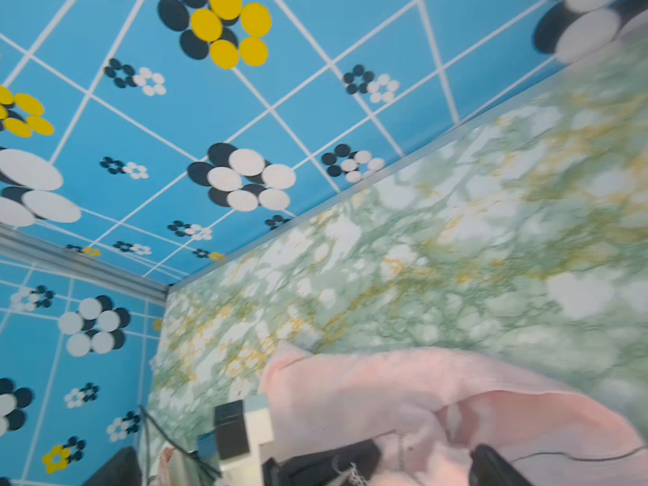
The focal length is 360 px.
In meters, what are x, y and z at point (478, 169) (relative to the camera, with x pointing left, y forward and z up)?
(-0.173, 0.432, 0.076)

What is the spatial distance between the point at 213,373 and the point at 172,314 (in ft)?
0.812

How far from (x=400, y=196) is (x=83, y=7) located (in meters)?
0.409

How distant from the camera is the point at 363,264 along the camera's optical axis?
1.585 ft

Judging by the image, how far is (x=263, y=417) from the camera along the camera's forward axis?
0.262 metres

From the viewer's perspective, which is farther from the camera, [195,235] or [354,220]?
[195,235]

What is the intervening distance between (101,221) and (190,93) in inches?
13.70

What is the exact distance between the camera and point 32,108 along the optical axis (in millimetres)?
445

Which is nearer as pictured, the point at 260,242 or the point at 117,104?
the point at 117,104

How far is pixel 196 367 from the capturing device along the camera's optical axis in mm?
638

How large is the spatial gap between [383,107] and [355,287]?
0.738ft

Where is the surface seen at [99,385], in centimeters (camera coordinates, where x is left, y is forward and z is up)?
(48.0, 69.9, -28.4)

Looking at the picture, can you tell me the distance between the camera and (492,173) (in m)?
0.421

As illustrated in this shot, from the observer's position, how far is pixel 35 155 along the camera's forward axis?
20.07 inches

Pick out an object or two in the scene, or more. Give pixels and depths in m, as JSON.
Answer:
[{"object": "towel", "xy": [549, 421], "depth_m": 0.301}]

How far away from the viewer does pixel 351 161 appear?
0.561m

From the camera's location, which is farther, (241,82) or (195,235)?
(195,235)

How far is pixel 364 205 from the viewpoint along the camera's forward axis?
0.523m
